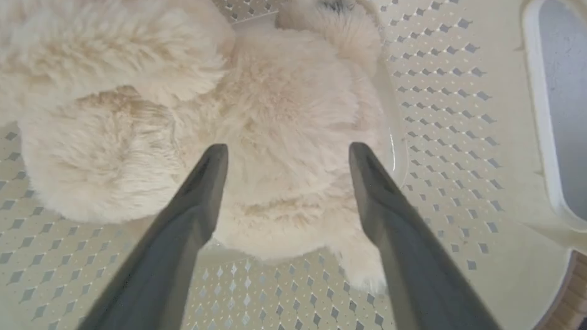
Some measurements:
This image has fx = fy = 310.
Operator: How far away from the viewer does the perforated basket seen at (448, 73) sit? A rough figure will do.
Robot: 176 mm
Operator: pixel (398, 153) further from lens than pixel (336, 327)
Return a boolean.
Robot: True
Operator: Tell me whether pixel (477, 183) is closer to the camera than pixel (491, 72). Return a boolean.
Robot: False
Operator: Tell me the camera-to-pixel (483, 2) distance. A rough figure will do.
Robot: 127 mm
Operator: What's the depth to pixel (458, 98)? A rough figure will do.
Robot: 178 mm
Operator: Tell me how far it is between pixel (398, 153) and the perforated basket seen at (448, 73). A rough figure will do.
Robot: 100 mm
